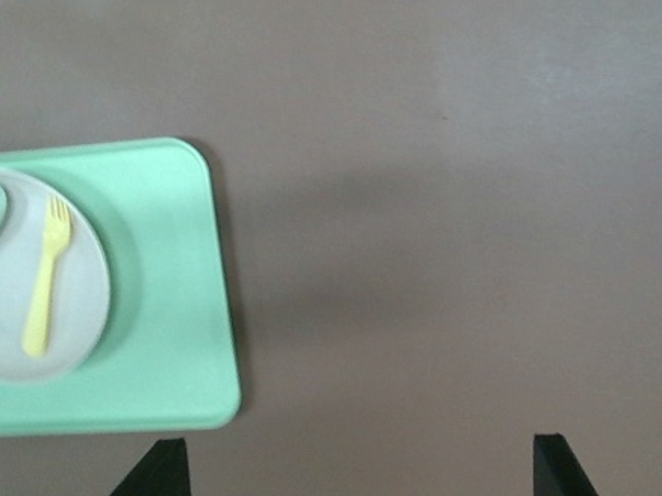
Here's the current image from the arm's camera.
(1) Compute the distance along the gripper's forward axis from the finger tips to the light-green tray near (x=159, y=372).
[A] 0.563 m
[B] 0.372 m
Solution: B
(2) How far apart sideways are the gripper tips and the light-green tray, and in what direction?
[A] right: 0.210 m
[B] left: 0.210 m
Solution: B
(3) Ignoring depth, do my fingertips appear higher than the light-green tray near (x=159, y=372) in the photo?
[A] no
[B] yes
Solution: A
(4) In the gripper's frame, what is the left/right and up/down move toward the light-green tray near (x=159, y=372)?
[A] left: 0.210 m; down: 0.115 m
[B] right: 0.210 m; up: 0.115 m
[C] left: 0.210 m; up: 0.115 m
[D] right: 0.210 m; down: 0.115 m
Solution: A
